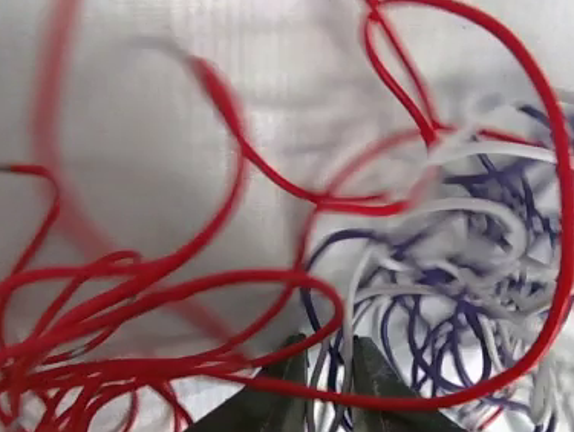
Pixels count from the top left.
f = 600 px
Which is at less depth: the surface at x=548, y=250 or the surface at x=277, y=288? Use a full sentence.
Comparing the surface at x=548, y=250 and the surface at x=277, y=288, the smaller distance from the camera belongs to the surface at x=277, y=288.
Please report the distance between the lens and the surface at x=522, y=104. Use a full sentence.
The camera sees the surface at x=522, y=104 at a depth of 5.3 inches.
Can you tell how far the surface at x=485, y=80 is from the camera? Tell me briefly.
The surface at x=485, y=80 is at a depth of 5.1 inches.
